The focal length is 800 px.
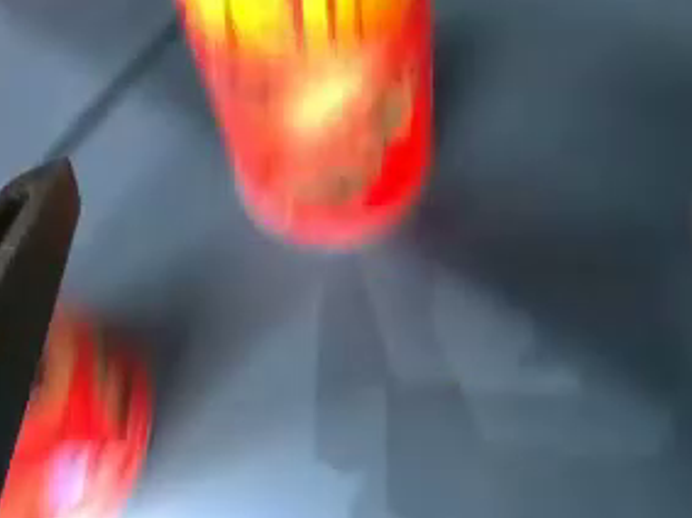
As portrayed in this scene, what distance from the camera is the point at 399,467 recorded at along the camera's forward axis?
229mm

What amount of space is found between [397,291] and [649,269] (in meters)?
0.08

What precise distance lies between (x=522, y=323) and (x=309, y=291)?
6.5cm

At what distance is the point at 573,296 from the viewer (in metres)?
0.24

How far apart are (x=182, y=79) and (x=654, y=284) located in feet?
0.57

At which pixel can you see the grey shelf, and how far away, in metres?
[592, 436], 0.230 metres

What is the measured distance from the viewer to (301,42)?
0.564 feet

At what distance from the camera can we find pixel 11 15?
304 mm

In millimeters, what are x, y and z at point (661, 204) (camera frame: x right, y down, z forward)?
(99, -17, 256)

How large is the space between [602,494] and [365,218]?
0.10 meters

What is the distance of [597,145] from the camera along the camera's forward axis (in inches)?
10.46

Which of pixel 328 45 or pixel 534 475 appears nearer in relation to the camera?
pixel 328 45

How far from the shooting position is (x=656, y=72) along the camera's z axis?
27.6cm

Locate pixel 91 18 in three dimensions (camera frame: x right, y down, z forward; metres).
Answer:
(-0.097, -0.092, 0.300)

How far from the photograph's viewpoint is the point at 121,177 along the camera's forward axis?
0.27 meters

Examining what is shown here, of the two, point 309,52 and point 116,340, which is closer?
point 309,52

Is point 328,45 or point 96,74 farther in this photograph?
point 96,74

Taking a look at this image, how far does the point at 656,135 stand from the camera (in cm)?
26.6
